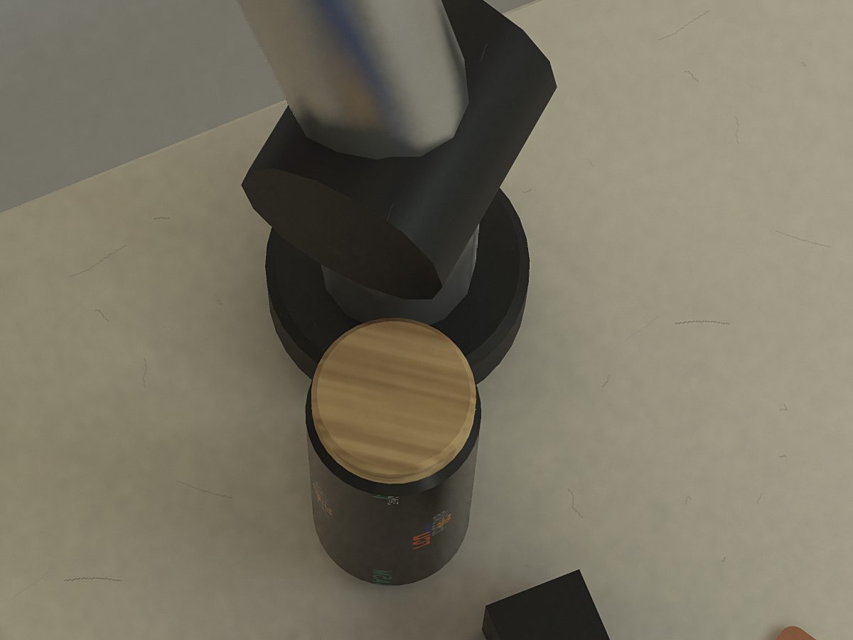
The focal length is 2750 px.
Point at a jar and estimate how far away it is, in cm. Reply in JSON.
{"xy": [392, 450], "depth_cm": 92.6}
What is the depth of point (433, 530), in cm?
99.6
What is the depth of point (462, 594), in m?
1.062
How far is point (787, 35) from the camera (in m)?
1.146
